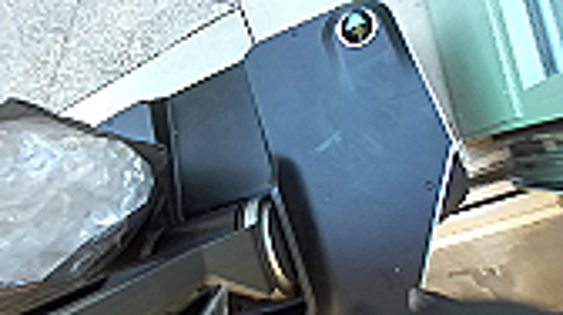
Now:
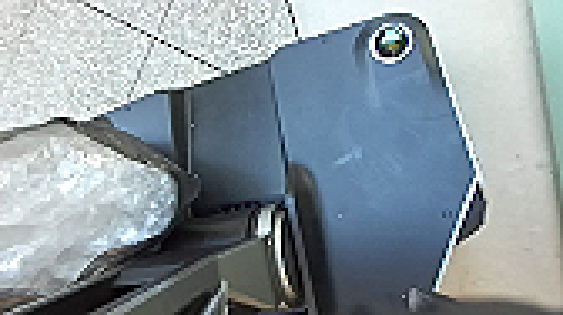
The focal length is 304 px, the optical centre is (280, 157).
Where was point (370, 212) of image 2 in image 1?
[355, 193]
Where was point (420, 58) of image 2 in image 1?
[386, 38]
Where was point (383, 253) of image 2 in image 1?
[372, 231]
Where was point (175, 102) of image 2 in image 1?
[156, 111]
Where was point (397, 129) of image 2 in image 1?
[372, 109]
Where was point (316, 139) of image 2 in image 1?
[296, 128]
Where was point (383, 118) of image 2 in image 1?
[358, 101]
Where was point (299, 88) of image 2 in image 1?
[275, 82]
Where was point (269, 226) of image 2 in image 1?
[256, 216]
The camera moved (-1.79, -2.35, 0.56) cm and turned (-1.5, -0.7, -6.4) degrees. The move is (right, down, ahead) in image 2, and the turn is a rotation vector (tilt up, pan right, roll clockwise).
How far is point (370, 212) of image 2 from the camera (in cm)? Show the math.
Same point in image 1: (355, 193)
Lens distortion: small
Without the rotation = (355, 193) rotated by (1.5, 0.7, 6.4) degrees = (355, 193)
Parallax in y = 193 - 212 = -19 px
Pixels from centre = 193 - 157 = 36 px
Depth = (focal length * move down - pixels from centre * move ahead) / parallax = (304 * (-2.35) - 36 * 0.56) / (-19) = (-714.4 - 20.16) / (-19) = -734.56 / (-19) = 38.7 cm
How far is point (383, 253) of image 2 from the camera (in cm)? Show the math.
Same point in image 1: (372, 231)
Lens distortion: small
Without the rotation = (372, 231) rotated by (1.5, 0.7, 6.4) degrees = (367, 233)
Parallax in y = 233 - 253 = -20 px
Pixels from centre = 233 - 157 = 76 px
Depth = (focal length * move down - pixels from centre * move ahead) / parallax = (304 * (-2.35) - 76 * 0.56) / (-20) = (-714.4 - 42.56) / (-20) = -756.96 / (-20) = 37.8 cm
